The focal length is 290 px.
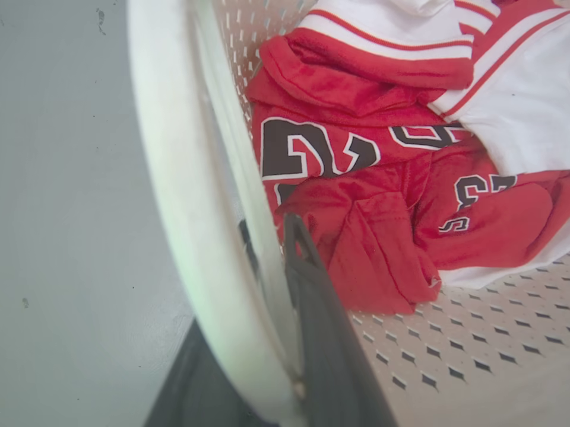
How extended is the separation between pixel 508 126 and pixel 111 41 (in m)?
0.50

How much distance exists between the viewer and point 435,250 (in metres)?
0.23

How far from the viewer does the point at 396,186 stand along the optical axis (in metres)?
0.23

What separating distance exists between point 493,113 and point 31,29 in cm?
60.3

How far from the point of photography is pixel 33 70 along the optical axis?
1.315 ft

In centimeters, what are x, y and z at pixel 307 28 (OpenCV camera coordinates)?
(1.7, -13.6, 20.9)

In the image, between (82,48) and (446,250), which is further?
(82,48)

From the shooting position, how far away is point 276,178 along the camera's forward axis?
210 millimetres

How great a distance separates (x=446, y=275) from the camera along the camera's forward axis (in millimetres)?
232

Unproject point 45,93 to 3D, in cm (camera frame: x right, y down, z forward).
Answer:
(-34.6, -17.3, 39.8)

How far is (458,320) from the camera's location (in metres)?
0.20

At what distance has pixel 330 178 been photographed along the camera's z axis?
0.23 metres

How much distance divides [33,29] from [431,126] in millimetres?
562

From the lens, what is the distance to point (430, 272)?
22.2cm

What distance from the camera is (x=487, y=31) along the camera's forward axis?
21.6cm

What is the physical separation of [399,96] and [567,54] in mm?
138

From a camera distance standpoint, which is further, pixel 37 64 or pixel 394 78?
pixel 37 64

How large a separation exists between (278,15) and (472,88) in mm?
160

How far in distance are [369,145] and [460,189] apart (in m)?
0.08

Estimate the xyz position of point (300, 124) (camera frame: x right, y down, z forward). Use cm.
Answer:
(1.1, -6.8, 22.1)
